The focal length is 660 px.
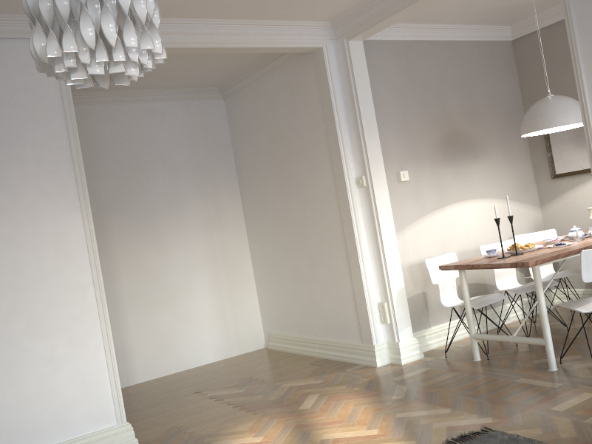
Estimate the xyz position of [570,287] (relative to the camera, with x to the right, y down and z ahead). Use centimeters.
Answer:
(265, 64, 625)

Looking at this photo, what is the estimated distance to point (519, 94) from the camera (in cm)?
640

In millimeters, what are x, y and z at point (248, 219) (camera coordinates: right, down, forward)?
(-494, -32, 6896)

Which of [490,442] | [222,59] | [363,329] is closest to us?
[490,442]

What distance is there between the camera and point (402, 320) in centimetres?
523

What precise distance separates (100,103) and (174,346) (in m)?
2.46

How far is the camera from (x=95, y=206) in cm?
624

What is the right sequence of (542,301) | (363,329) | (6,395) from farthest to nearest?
(363,329), (542,301), (6,395)

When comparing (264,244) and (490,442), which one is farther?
(264,244)

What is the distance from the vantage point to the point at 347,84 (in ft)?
17.4

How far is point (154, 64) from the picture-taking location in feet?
6.44

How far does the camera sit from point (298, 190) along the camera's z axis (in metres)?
5.95

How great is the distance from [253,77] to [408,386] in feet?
10.9

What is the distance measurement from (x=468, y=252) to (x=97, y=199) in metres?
3.47

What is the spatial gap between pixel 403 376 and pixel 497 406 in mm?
1103

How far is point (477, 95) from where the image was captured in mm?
6100

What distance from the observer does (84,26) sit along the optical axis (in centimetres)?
168

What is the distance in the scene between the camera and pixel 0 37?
13.3 ft

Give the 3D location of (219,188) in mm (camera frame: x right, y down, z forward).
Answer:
(-793, -348, 6876)

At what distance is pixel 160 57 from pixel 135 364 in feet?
16.1

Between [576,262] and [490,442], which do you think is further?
[576,262]

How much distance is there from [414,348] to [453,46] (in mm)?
2799

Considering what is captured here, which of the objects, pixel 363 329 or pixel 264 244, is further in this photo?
pixel 264 244
